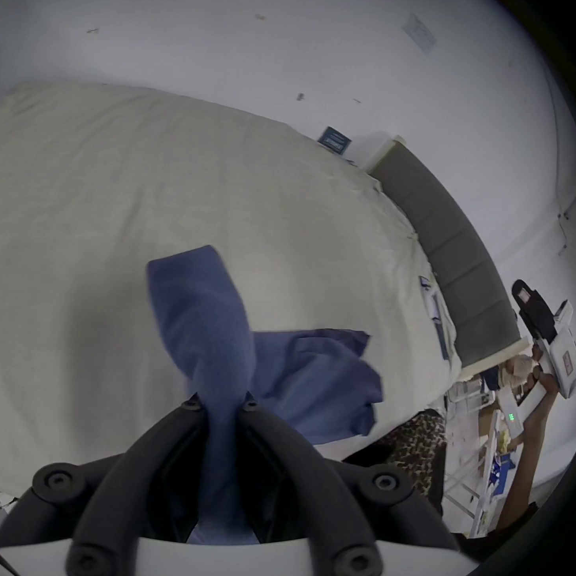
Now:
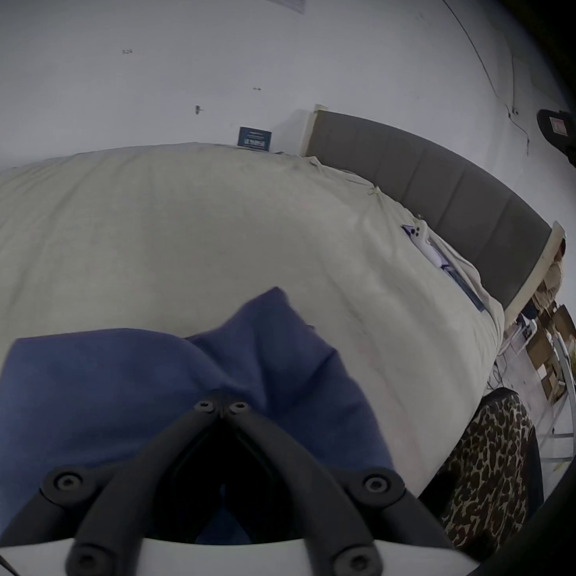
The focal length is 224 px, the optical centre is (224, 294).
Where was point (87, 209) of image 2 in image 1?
[244, 201]
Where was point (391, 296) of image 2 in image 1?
[395, 328]
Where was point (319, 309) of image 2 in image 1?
[364, 325]
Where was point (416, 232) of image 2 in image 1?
[428, 287]
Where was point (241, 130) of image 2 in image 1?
[328, 129]
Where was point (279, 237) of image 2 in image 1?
[353, 271]
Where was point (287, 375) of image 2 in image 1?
[354, 353]
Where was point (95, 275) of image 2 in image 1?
[273, 272]
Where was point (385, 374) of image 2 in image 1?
[381, 367]
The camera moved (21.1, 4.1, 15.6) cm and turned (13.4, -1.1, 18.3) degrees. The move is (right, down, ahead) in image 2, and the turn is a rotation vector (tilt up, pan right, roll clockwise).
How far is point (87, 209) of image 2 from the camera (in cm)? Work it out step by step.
Same point in image 1: (244, 201)
Lens distortion: too large to triangulate
Depth ≈ 28.1 cm
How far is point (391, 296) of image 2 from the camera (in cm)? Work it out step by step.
Same point in image 1: (395, 328)
Lens distortion: too large to triangulate
Depth ≈ 25.4 cm
